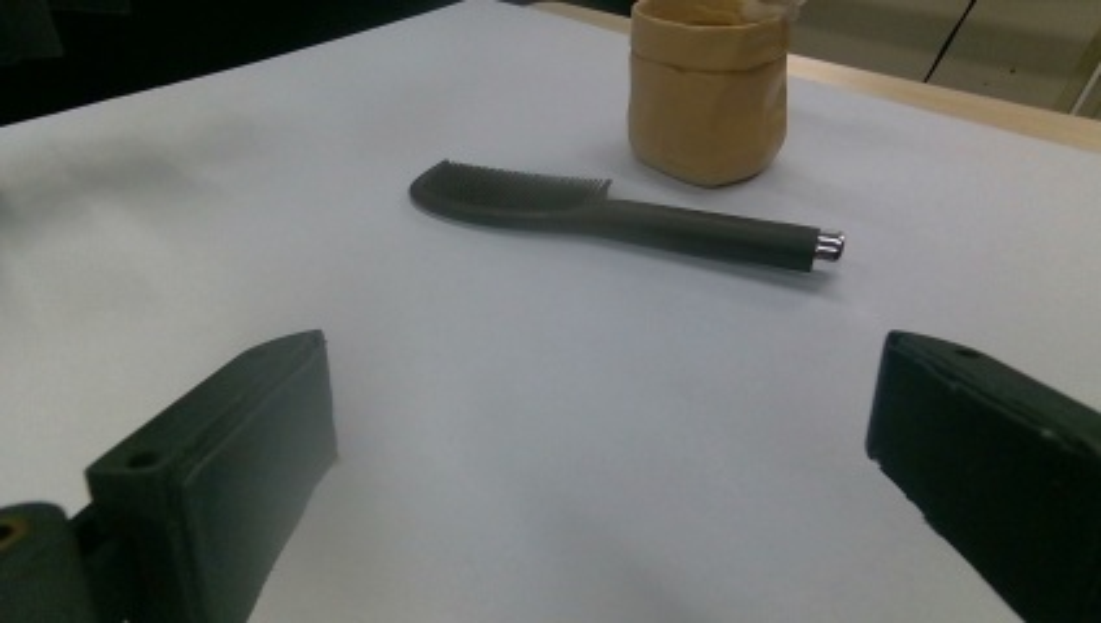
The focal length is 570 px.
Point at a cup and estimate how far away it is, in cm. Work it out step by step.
Position in the image: (710, 86)
Opposite edges: (629, 93), (785, 93)
Apparent size = 785 - 629 = 156 px
Actual size ≈ 7.7 cm
Distance from the camera = focal length × actual size / apparent size = 570 × 7.7 / 156 = 28.1 cm
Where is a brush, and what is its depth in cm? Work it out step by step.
Position in the image: (611, 219)
Opposite edges: (414, 184), (843, 246)
Apparent size = √((843 - 414)² + (246 - 184)²) = 433 px
Actual size ≈ 21.4 cm
Distance from the camera = focal length × actual size / apparent size = 570 × 21.4 / 433 = 28.2 cm
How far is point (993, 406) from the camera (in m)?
0.068
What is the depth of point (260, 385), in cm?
7.2
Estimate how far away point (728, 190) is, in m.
0.292
